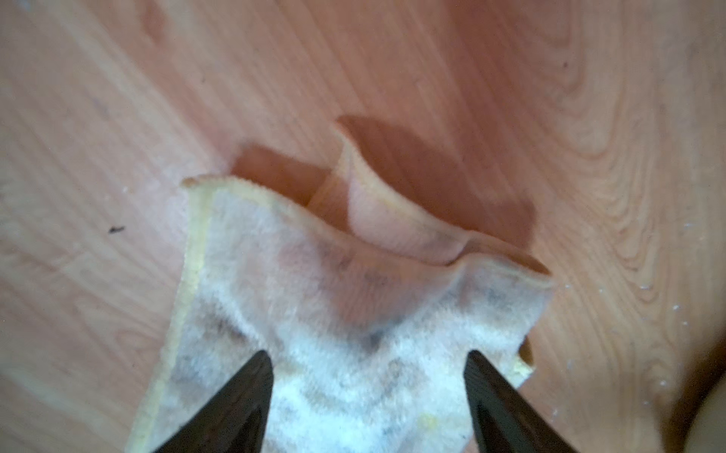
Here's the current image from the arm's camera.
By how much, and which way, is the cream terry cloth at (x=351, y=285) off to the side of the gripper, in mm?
Left by 7 millimetres.

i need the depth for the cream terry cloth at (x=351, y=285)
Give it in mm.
109 millimetres.

